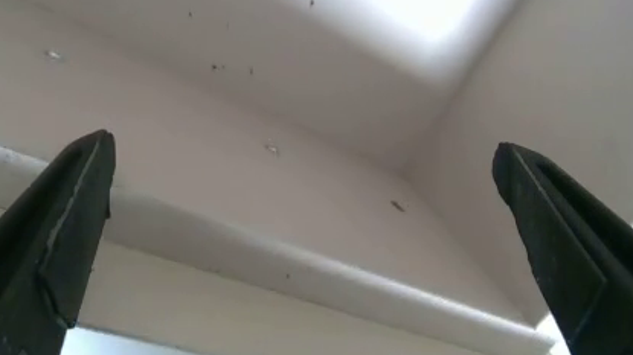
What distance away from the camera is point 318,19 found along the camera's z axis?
26.1 centimetres

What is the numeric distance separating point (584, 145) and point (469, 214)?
0.207 feet

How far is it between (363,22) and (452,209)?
111mm

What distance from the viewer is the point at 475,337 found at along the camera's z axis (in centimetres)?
18.9

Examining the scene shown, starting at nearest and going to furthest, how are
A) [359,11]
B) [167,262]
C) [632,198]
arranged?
[167,262] → [632,198] → [359,11]

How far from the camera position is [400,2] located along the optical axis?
268 mm

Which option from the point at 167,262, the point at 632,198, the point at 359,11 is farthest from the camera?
the point at 359,11

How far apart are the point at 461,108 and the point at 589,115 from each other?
0.079m

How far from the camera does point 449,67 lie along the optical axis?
292 mm

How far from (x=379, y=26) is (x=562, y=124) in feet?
0.338

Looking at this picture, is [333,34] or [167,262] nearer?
[167,262]

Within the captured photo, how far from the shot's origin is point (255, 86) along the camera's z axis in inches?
10.50

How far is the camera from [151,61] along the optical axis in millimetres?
243

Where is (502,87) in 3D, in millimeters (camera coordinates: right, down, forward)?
(97, -47, 269)

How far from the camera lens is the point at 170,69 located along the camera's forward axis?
249 millimetres

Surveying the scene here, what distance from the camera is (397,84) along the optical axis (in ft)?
0.955

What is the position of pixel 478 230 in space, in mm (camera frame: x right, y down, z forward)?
(78, 26, 249)

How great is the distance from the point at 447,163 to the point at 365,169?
46 millimetres

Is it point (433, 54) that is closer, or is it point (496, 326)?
point (496, 326)

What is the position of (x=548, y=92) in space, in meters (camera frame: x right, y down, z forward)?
(0.109, -0.041, 0.244)

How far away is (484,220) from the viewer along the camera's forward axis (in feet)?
0.815

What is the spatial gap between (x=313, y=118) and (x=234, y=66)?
0.056 metres
